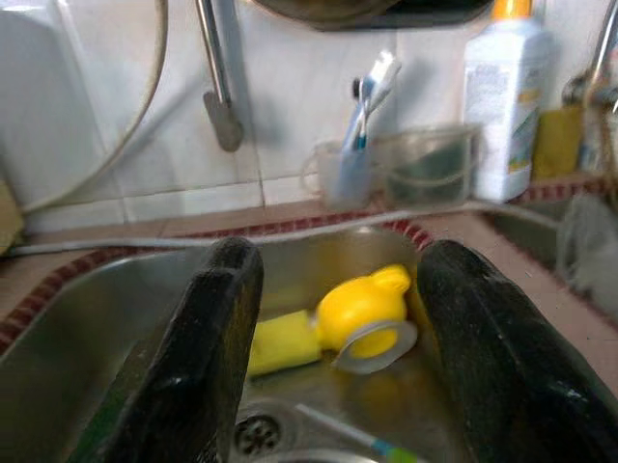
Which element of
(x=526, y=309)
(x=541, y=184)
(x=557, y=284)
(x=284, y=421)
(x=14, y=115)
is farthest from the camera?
(x=541, y=184)

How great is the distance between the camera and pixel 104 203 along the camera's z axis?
52.1 centimetres

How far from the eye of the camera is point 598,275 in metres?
0.467

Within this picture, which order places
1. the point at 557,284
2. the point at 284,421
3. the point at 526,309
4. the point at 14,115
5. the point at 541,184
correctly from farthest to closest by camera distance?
the point at 541,184 > the point at 14,115 > the point at 284,421 > the point at 557,284 > the point at 526,309

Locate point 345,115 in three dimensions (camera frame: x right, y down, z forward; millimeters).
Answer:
(49, -151, 511)

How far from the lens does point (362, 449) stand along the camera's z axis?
0.378 meters

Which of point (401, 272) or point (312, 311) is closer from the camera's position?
point (401, 272)

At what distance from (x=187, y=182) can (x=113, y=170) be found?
95 millimetres

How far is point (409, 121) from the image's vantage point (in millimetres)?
525

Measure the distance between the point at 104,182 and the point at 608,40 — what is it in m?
0.672

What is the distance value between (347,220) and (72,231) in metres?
0.367

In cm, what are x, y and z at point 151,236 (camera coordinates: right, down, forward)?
(-20.0, 0.9, 49.2)

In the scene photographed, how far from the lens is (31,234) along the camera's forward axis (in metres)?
0.515

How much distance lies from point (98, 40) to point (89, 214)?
0.727 ft

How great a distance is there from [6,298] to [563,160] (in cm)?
70.3

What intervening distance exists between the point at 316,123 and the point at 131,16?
24.6cm

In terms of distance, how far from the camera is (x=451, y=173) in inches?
17.23

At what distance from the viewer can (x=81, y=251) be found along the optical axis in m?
0.471

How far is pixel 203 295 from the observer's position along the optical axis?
0.231 ft

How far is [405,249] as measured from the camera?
17.66 inches

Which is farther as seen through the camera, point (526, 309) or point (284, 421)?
point (284, 421)

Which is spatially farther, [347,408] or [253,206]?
[253,206]

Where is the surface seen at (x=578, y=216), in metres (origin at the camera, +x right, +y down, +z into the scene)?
(0.342, -0.016, 0.482)
